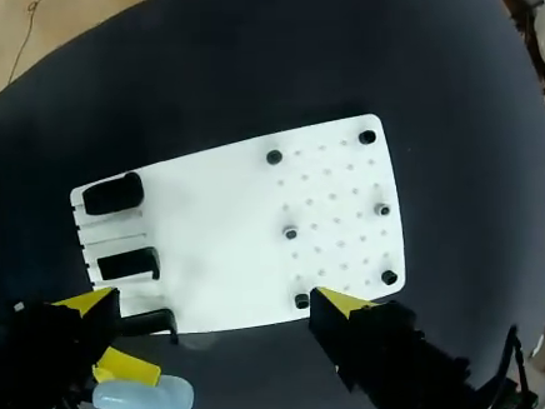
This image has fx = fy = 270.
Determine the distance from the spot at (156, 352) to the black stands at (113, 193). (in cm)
Straight line: 17.0 cm.

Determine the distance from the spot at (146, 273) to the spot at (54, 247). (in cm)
Straight line: 12.5 cm.

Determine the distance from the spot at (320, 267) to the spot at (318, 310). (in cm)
Straight line: 11.5 cm.

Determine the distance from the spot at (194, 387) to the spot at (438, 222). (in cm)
Straight line: 29.9 cm.

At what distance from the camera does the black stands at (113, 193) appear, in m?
I'd estimate 0.181 m.

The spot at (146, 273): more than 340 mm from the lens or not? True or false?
False.

